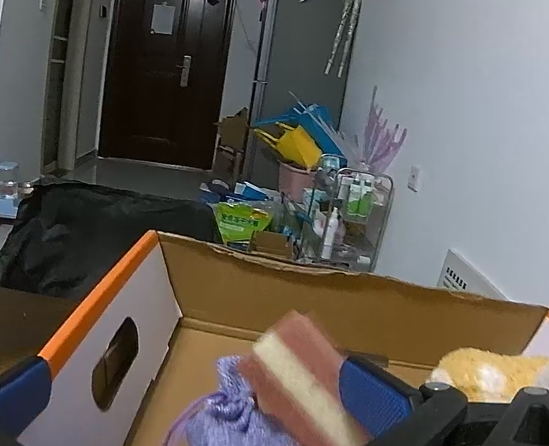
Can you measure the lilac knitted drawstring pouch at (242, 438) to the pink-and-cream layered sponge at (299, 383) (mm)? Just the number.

30

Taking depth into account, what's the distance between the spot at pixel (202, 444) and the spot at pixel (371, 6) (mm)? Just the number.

2595

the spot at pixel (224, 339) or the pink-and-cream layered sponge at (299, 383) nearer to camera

pink-and-cream layered sponge at (299, 383)

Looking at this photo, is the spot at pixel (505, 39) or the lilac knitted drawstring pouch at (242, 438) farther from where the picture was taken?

spot at pixel (505, 39)

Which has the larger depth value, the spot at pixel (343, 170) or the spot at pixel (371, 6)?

spot at pixel (371, 6)

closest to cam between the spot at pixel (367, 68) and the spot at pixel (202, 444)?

spot at pixel (202, 444)

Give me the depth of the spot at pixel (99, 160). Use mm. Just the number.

4267

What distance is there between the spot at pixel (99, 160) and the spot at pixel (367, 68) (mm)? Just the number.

2981

